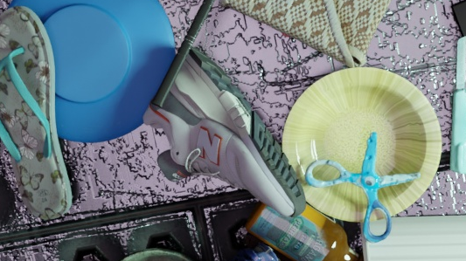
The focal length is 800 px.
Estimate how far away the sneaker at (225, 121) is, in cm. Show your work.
Opposite edges: (185, 54), (302, 211)
Physical span parallel to the image plane ≈ 23.1 cm
Apparent span = √((302 − 185)² + (211 − 54)²) = 196 px
Depth = focal length × physical span / apparent span = 800 × 23.1 / 196 = 94.3 cm
